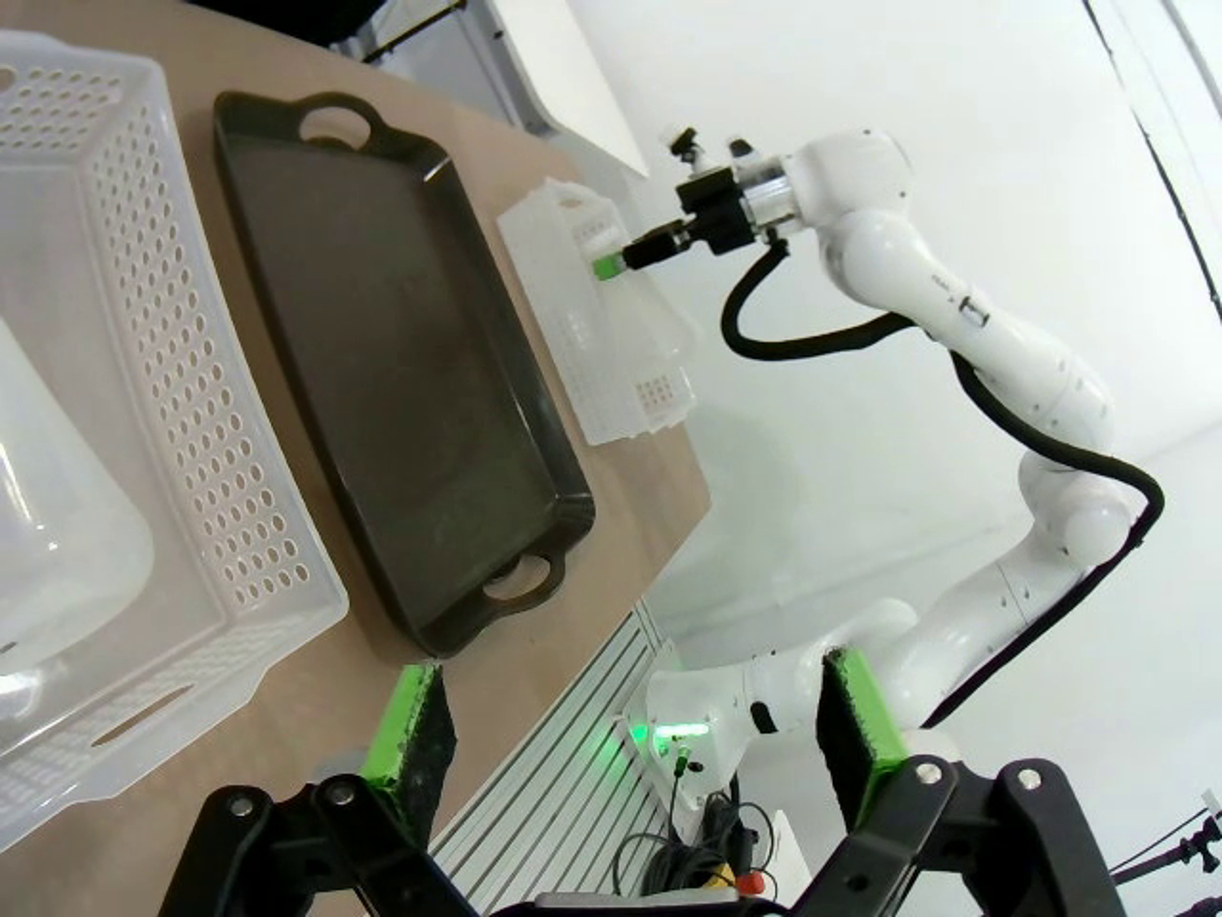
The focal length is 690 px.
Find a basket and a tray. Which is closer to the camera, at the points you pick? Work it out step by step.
Basket: pixel (608, 383), depth: about 71.8 cm
Tray: pixel (447, 457), depth: about 49.8 cm
Compare the depths: 49.8 < 71.8
Answer: tray
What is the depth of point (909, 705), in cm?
75.8
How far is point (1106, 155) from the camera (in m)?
1.235
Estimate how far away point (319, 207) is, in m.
0.445
